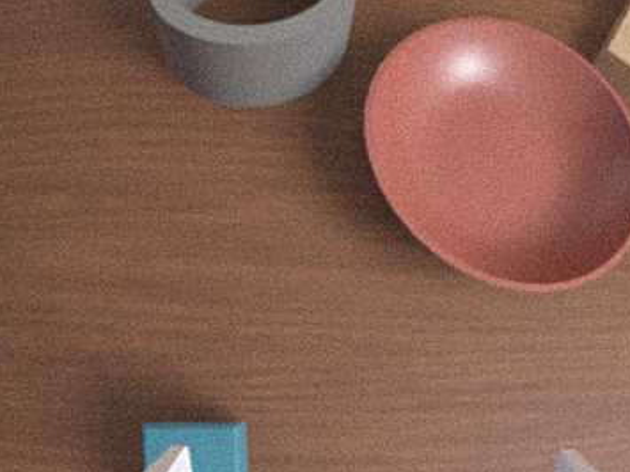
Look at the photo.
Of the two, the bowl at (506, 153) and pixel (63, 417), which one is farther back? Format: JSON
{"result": "bowl at (506, 153)"}

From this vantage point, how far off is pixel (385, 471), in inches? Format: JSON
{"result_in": 7.8}

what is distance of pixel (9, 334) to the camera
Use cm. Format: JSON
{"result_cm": 20.8}

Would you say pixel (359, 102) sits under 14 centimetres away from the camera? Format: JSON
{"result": false}

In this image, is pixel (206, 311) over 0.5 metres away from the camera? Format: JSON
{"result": false}

